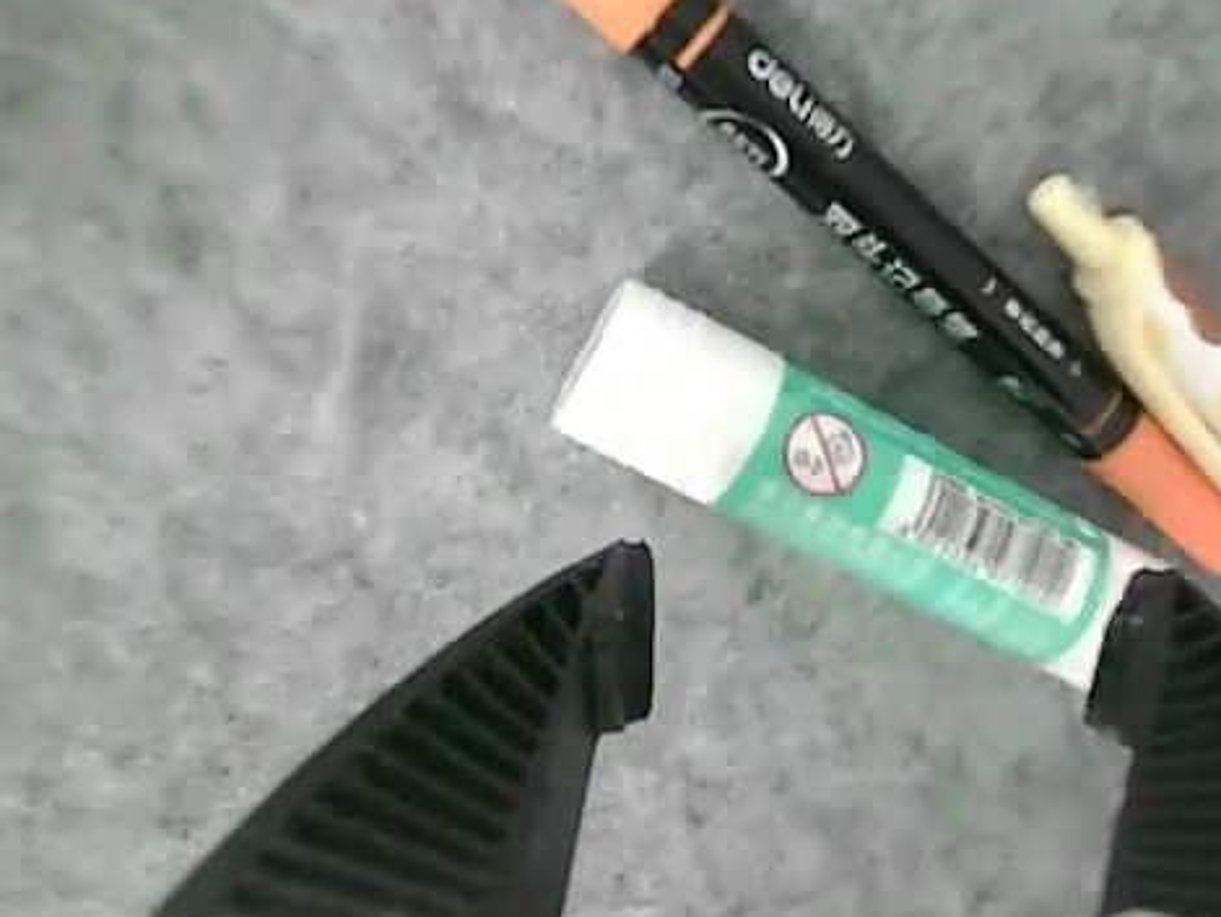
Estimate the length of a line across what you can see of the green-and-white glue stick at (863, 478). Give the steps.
True size ≈ 1.9 cm
Edges: (824, 558), (893, 419)
Size in the image = √((893 - 824)² + (558 - 419)²) = 155 px
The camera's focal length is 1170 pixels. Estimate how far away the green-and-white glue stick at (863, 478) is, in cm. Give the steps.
Depth = focal length · true size / size in the image = 1170 · 1.9 / 155 = 14.3 cm
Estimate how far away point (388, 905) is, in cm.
8.1
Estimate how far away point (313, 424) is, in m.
0.154
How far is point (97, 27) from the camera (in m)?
0.138
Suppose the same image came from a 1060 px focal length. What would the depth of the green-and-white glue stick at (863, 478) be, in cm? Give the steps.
Depth = focal length · true size / size in the image = 1060 · 1.9 / 155 = 13.0 cm
